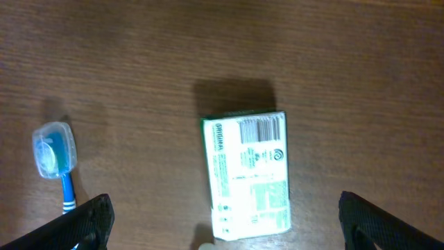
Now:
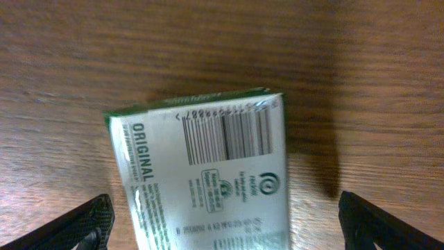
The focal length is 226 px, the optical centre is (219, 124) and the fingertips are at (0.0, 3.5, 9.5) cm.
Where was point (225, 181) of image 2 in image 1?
[257, 153]
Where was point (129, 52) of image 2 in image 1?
[204, 88]
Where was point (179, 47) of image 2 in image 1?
[231, 86]
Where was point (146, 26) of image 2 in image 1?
[214, 75]
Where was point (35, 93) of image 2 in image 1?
[151, 107]
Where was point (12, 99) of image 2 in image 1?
[138, 110]
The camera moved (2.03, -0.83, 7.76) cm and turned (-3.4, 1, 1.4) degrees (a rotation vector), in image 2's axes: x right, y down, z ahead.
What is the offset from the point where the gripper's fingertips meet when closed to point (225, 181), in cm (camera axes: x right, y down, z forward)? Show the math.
In image 1: (257, 153)
Lens distortion: small
Without the rotation = (257, 153) rotated by (3.4, -1, -1.4) degrees = (253, 139)
Parallax in y = 139 - 181 = -42 px
Pixels from centre = 139 - 124 = 15 px
Depth = (focal length * move down - pixels from centre * move ahead) / parallax = (226 * (-0.83) - 15 * 7.76) / (-42) = (-187.58 - 116.4) / (-42) = -303.98 / (-42) = 7.2 cm
Right of the camera = (x - centre x) * depth / focal length = (225 - 219) * 7.2 / 226 = 0.2 cm
Down from the camera = (y - centre y) * depth / focal length = (181 - 124) * 7.2 / 226 = 1.8 cm
From the fingertips = (right, down, depth) - fingertips = (0.2, 1.8, 7.2) - (0.0, 3.5, 9.5) = (0.2, -1.7, -2.3) cm
Between the fingers? no
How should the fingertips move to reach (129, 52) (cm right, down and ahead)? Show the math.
In image 1: (204, 88)
Lens distortion: small
Without the rotation = (204, 88) rotated by (3.4, -1, -1.4) degrees = (199, 74)
Parallax in x = 199 - 129 = 70 px
Pixels from centre = 199 - 219 = -20 px
Depth = (focal length * move right - pixels from centre * move ahead) / parallax = (226 * 2.03 - (-20) * 7.76) / 70 = (458.78 - (-155.2)) / 70 = 613.98 / 70 = 8.8 cm
Right of the camera = (x - centre x) * depth / focal length = (129 - 219) * 8.8 / 226 = -3.5 cm
Down from the camera = (y - centre y) * depth / focal length = (52 - 124) * 8.8 / 226 = -2.8 cm
From the fingertips = (right, down, depth) - fingertips = (-3.5, -2.8, 8.8) - (0.0, 3.5, 9.5) = (-3.5, -6.3, -0.7) cm
Between the fingers? no
